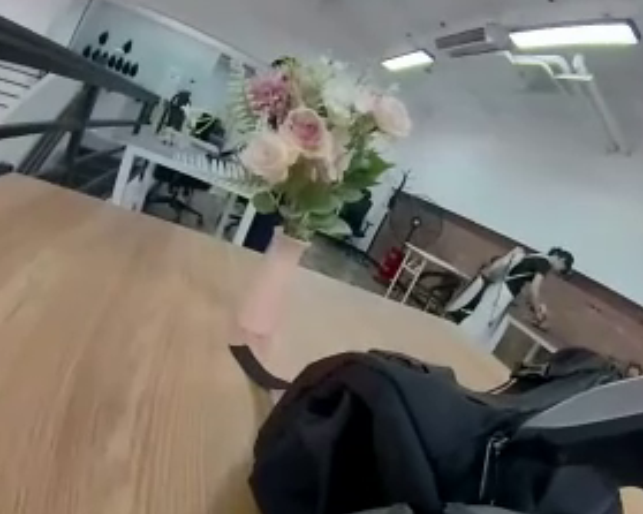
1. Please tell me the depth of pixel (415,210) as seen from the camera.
4.98 m.
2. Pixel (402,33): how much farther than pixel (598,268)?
2.10 m.
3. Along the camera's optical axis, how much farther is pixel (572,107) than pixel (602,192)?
0.51 m.
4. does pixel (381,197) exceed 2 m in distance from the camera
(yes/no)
Yes.
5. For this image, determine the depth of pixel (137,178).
3.15 m.
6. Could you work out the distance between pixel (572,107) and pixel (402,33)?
2.59 m.
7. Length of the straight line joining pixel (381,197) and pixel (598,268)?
3.60 m.
